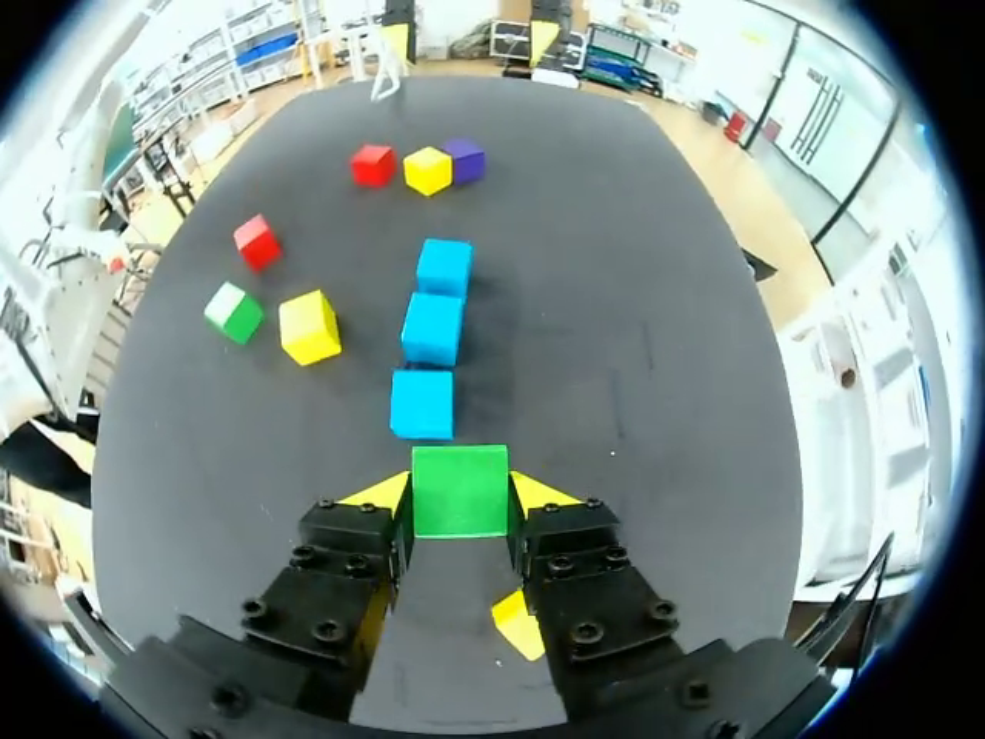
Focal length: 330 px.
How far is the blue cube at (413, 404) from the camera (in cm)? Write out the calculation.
Physical size ≈ 2.9 cm
Opposite edges: (391, 404), (451, 404)
Apparent size = 451 - 391 = 60 px
Depth = focal length × physical size / apparent size = 330 × 2.9 / 60 = 15.9 cm
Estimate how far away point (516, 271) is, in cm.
22.8
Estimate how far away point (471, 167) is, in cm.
25.8
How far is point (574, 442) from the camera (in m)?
0.180
